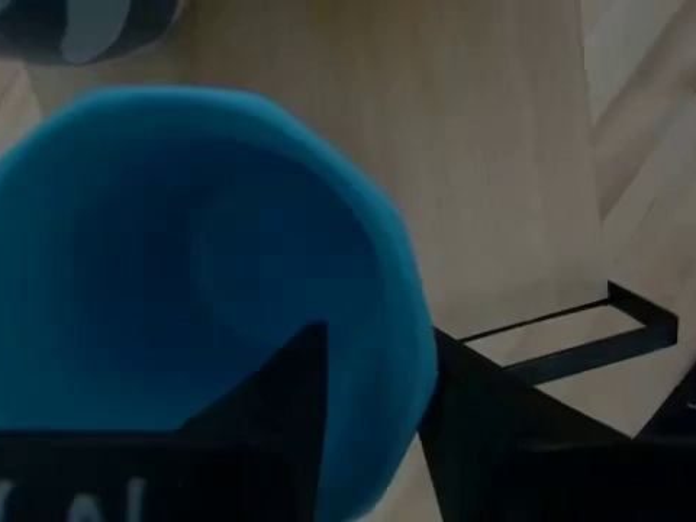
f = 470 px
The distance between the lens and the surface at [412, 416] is 3.2 inches.
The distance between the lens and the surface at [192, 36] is 6.3 inches.
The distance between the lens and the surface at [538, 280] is 8.0 inches.
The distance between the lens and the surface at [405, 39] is 6.8 inches.
